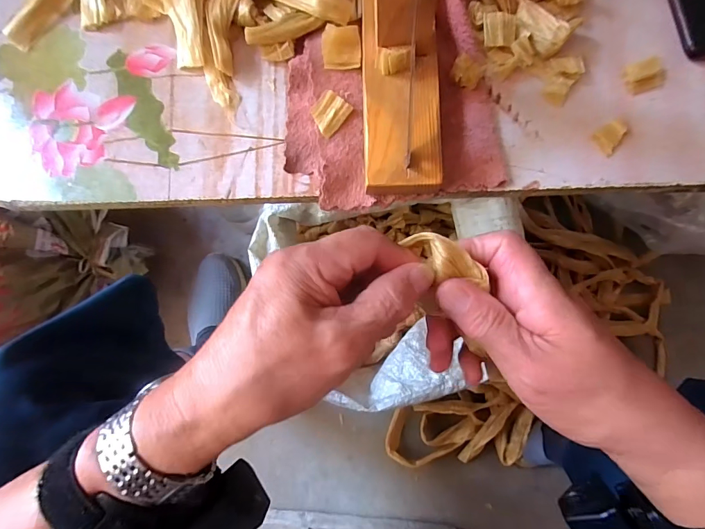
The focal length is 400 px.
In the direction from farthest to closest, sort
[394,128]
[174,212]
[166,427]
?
[174,212]
[394,128]
[166,427]

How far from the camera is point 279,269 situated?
0.18 m

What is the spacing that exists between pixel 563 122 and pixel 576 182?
4.2 cm

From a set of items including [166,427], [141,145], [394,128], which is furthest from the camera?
[141,145]

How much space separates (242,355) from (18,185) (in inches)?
8.60

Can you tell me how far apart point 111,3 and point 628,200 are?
61.1 cm

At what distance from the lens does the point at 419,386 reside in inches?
16.56

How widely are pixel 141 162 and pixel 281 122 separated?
0.320 ft

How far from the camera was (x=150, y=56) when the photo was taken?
277mm

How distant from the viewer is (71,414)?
0.830ft

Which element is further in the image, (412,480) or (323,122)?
(412,480)

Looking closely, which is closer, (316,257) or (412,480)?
(316,257)

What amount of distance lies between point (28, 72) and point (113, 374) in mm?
231

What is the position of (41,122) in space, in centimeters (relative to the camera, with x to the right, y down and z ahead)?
(-21.3, -9.7, 27.1)

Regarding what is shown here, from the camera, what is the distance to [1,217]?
51.2cm

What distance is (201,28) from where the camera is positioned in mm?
258

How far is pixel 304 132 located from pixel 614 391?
22.7 centimetres

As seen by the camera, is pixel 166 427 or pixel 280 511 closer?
pixel 166 427

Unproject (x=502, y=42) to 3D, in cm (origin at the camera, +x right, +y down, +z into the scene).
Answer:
(10.0, -14.8, 26.3)

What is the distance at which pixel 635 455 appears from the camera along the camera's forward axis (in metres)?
0.19

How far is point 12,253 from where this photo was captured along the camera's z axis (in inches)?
20.67

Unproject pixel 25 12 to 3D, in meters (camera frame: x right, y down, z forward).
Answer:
(-0.226, -0.174, 0.273)

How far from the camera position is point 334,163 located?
25.2cm
